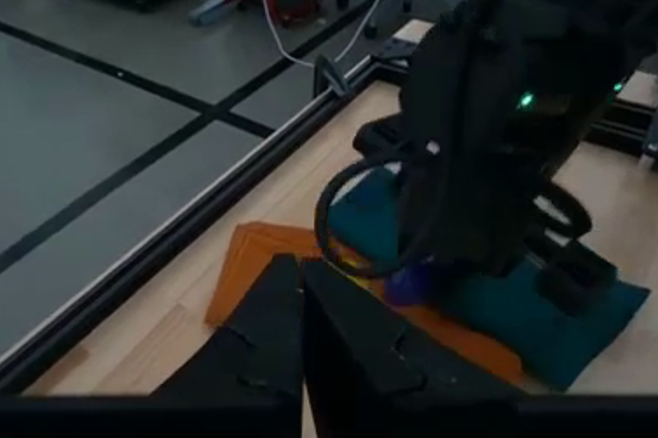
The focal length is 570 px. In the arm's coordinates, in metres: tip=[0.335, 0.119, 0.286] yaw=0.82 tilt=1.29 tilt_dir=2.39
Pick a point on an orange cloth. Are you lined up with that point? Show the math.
Orange cloth: at (262, 239)
Spot straight below the gripper: below the image
Offset right in the image ≈ -0.002 m
Offset up in the image ≈ 0.307 m
Image right, in the arm's axes = (cos(yaw), sin(yaw)) = (cos(0.82), sin(0.82)) = (0.682, 0.731)
Image up, in the arm's axes = (-sin(yaw), cos(yaw)) = (-0.731, 0.682)
Move = offset right × image right + offset up × image up = -0.002 × (0.682, 0.731) + 0.307 × (-0.731, 0.682) = (-0.226, 0.208) m
Target = tip + move = (0.335, 0.119) + (-0.226, 0.208) = (0.109, 0.327) m
Length of the move = √((-0.226)² + 0.208²) = 0.307 m
Lined up (within 0.02 m)? 0.307 ≥ 0.02, so no
